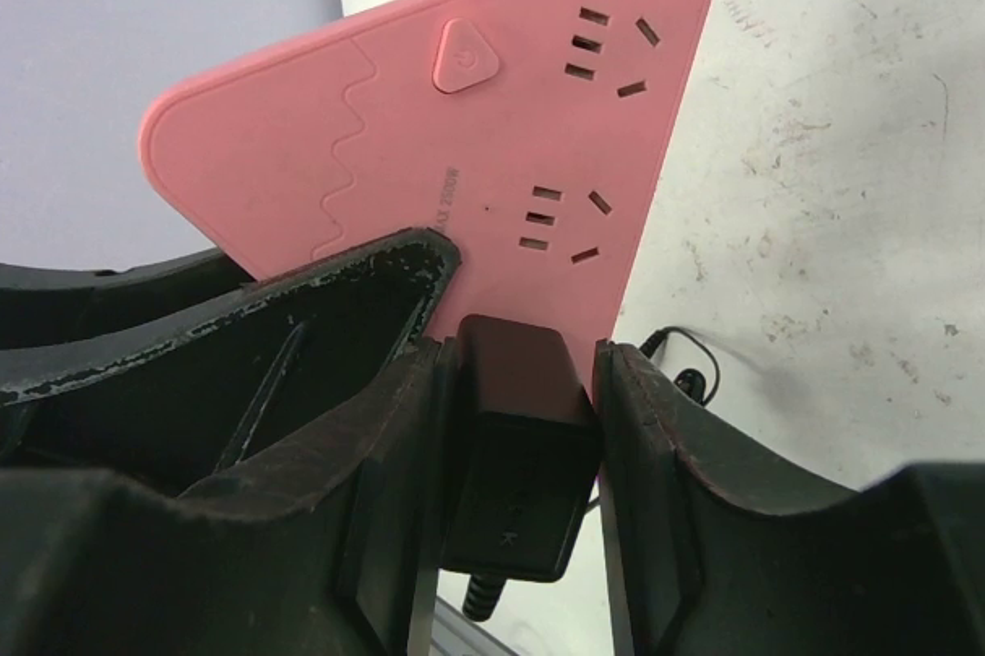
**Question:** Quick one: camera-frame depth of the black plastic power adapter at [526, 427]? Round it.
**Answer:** approx. 5 inches

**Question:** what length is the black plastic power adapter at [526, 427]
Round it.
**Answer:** approx. 2 inches

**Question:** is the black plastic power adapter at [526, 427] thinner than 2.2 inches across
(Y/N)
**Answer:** Y

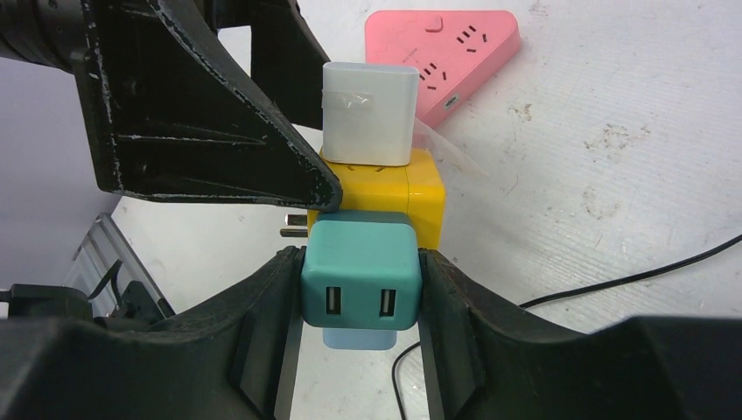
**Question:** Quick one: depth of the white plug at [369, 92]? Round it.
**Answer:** approx. 6 inches

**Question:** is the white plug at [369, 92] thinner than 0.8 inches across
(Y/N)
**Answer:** N

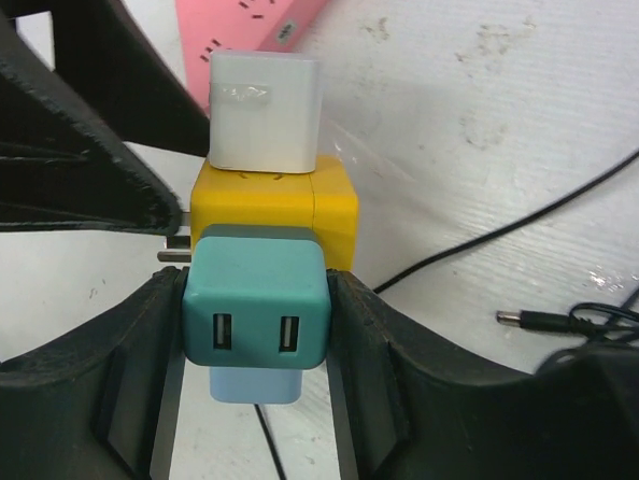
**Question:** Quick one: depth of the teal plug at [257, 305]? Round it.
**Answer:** approx. 5 inches

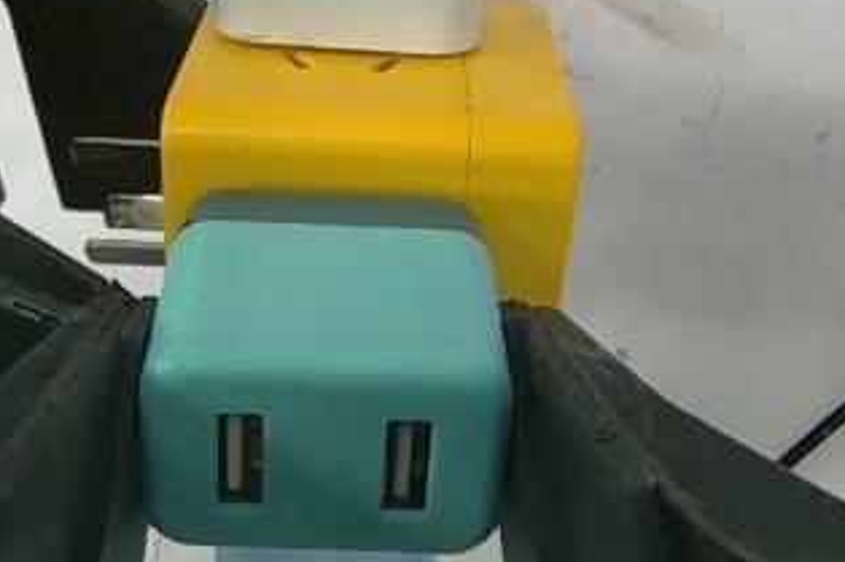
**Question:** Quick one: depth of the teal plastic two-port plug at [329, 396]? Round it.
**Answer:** approx. 5 inches

